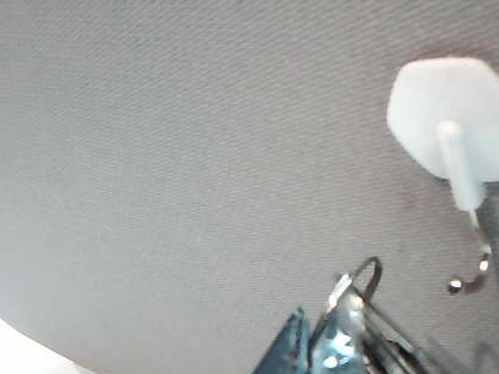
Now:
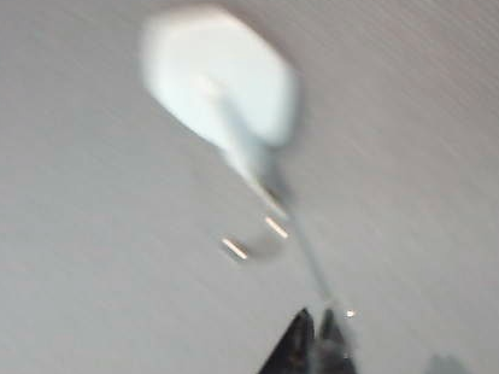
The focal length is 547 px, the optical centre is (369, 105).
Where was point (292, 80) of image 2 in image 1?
out of view
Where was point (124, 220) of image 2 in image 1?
[320, 224]
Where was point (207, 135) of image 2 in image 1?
[430, 167]
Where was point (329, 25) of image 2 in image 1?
out of view
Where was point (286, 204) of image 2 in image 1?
[488, 236]
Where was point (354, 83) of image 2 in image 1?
out of view
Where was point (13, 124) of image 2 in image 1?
[238, 131]
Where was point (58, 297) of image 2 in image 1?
[235, 278]
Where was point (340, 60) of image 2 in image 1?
out of view
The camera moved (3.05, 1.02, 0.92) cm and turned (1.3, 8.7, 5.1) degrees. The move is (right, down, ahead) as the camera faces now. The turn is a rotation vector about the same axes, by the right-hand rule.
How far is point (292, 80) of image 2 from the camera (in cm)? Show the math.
Same point in image 1: out of view, so can't triangulate
Depth by eye ≈ 10.4 cm
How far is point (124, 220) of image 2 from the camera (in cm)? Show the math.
Same point in image 1: (320, 224)
Lens distortion: small
With the camera's turn undone = (320, 224) rotated by (-1.3, -8.7, -5.1) degrees = (246, 248)
Disparity in x = 246 - 124 = 122 px
Pixels from centre = 246 - 369 = -123 px
Depth = (focal length * move right - pixels from centre * move ahead) / disparity = (547 * 3.05 - (-123) * 0.92) / 122 = (1668.35 - (-113.16)) / 122 = 1781.51 / 122 = 14.6 cm
